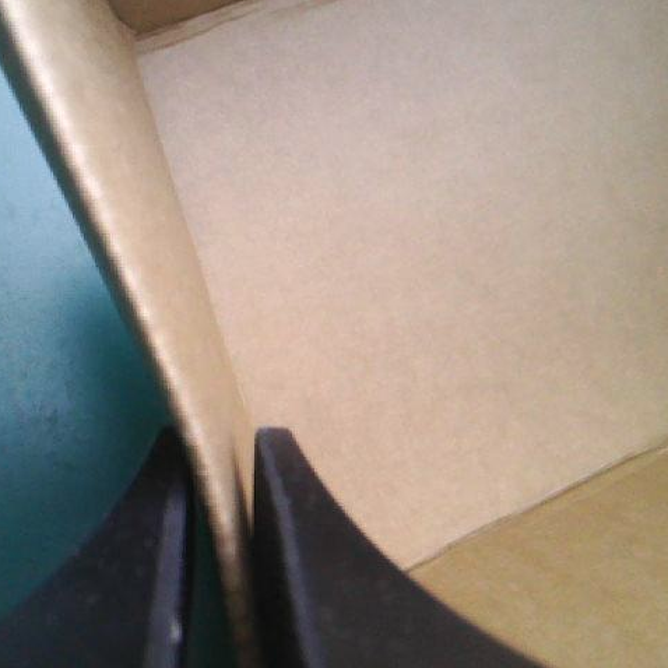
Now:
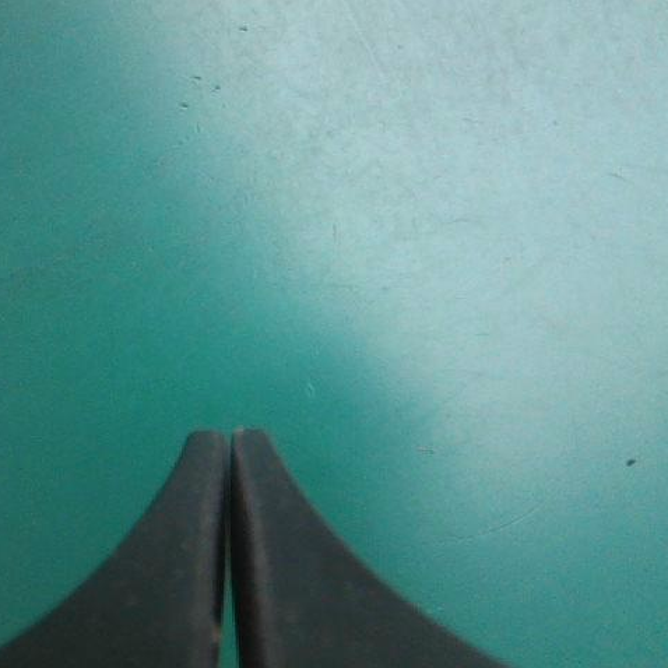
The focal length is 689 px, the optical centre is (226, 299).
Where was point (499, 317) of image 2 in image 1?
out of view
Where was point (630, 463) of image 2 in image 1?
out of view
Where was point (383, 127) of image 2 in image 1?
out of view
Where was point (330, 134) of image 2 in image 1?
out of view
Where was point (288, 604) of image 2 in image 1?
on the gripper
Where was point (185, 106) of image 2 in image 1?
out of view
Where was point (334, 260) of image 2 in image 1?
out of view
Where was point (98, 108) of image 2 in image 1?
out of view
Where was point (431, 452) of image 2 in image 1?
out of view
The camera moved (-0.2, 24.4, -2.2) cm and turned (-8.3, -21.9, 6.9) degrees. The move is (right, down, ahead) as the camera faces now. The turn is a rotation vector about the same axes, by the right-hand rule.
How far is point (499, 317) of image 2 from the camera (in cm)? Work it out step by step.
Same point in image 1: out of view, so can't triangulate
Estimated depth ~ 27.8 cm
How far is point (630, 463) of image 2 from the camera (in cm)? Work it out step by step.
Same point in image 1: out of view, so can't triangulate
Estimated depth ~ 26.5 cm
